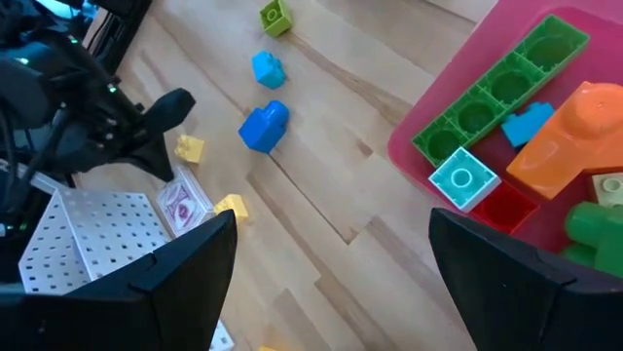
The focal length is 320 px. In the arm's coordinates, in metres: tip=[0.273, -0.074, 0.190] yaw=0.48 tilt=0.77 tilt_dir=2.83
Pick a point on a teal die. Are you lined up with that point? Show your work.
Teal die: at (463, 179)
Spot straight below the gripper: (452, 226)
Error right in the image ≈ 0.020 m
Error up in the image ≈ 0.032 m
Image right, in the arm's axes = (cos(yaw), sin(yaw)) = (cos(0.48), sin(0.48)) = (0.887, 0.462)
Image up, in the arm's axes = (-sin(yaw), cos(yaw)) = (-0.462, 0.887)
Move = error right × image right + error up × image up = 0.020 × (0.887, 0.462) + 0.032 × (-0.462, 0.887) = (0.003, 0.038) m
New position = tip + move = (0.273, -0.074) + (0.003, 0.038) = (0.276, -0.036) m
Length of the move = √(0.003² + 0.038²) = 0.038 m
Lined up (within 0.02 m)? 0.038 ≥ 0.02, so no
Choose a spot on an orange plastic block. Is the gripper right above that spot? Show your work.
Orange plastic block: at (574, 146)
Spot straight below the gripper: (452, 226)
Error right in the image ≈ 0.081 m
Error up in the image ≈ 0.045 m
Image right, in the arm's axes = (cos(yaw), sin(yaw)) = (cos(0.48), sin(0.48)) = (0.887, 0.462)
Image up, in the arm's axes = (-sin(yaw), cos(yaw)) = (-0.462, 0.887)
Move = error right × image right + error up × image up = 0.081 × (0.887, 0.462) + 0.045 × (-0.462, 0.887) = (0.051, 0.077) m
New position = tip + move = (0.273, -0.074) + (0.051, 0.077) = (0.324, 0.003) m
Length of the move = √(0.051² + 0.077²) = 0.092 m
Lined up (within 0.02 m)? 0.092 ≥ 0.02, so no
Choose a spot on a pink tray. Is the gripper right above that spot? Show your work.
Pink tray: at (596, 15)
Spot straight below the gripper: (452, 226)
Error right in the image ≈ 0.110 m
Error up in the image ≈ 0.156 m
Image right, in the arm's axes = (cos(yaw), sin(yaw)) = (cos(0.48), sin(0.48)) = (0.887, 0.462)
Image up, in the arm's axes = (-sin(yaw), cos(yaw)) = (-0.462, 0.887)
Move = error right × image right + error up × image up = 0.110 × (0.887, 0.462) + 0.156 × (-0.462, 0.887) = (0.025, 0.189) m
New position = tip + move = (0.273, -0.074) + (0.025, 0.189) = (0.298, 0.115) m
Length of the move = √(0.025² + 0.189²) = 0.191 m
Lined up (within 0.02 m)? 0.191 ≥ 0.02, so no
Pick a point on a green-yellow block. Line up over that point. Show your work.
Green-yellow block: at (275, 16)
Spot straight below the gripper: (452, 226)
Error right in the image ≈ -0.174 m
Error up in the image ≈ 0.250 m
Image right, in the arm's axes = (cos(yaw), sin(yaw)) = (cos(0.48), sin(0.48)) = (0.887, 0.462)
Image up, in the arm's axes = (-sin(yaw), cos(yaw)) = (-0.462, 0.887)
Move = error right × image right + error up × image up = -0.174 × (0.887, 0.462) + 0.250 × (-0.462, 0.887) = (-0.270, 0.141) m
New position = tip + move = (0.273, -0.074) + (-0.270, 0.141) = (0.003, 0.067) m
Length of the move = √((-0.270)² + 0.141²) = 0.305 m
Lined up before moving (within 0.02 m)? 0.305 ≥ 0.02, so no
